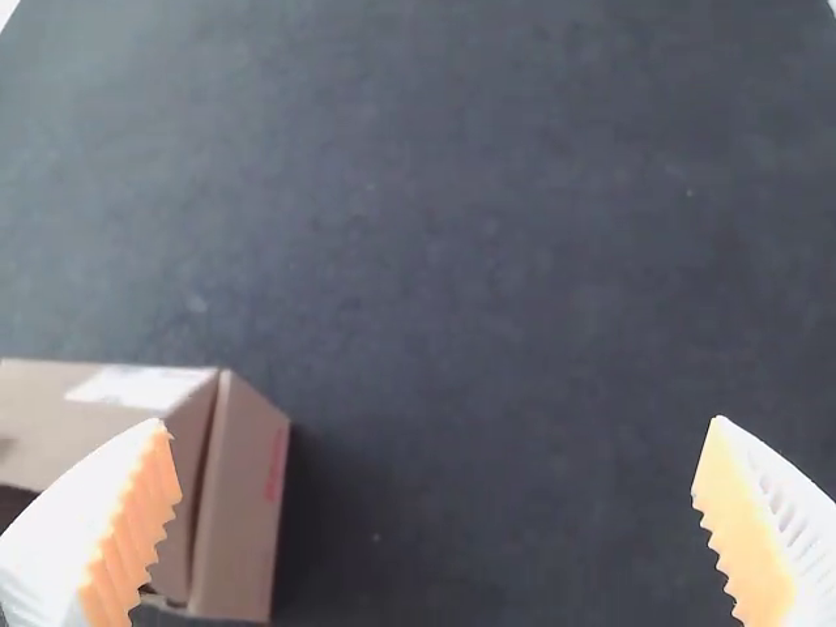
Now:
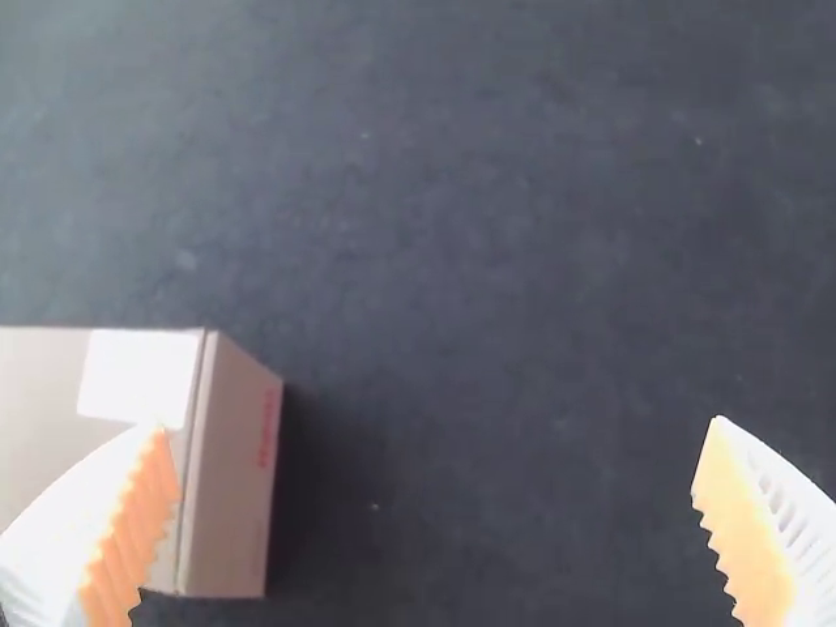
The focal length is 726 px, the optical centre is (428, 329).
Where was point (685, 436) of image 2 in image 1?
[674, 471]
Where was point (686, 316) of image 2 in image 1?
[675, 358]
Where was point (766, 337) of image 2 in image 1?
[752, 376]
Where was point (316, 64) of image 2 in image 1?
[323, 118]
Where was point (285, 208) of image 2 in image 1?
[292, 256]
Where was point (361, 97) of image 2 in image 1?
[365, 151]
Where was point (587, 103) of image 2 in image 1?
[581, 157]
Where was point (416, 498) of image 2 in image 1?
[416, 531]
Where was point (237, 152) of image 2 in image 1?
[246, 201]
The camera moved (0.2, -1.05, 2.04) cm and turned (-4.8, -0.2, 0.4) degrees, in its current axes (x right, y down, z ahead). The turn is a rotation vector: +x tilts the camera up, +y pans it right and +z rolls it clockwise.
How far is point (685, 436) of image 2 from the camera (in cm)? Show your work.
In image 1: (674, 471)
Lens distortion: too large to triangulate
Depth by eye ≈ 35.7 cm
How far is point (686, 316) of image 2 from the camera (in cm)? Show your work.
In image 1: (675, 358)
Lens distortion: too large to triangulate
Depth by eye ≈ 38.0 cm
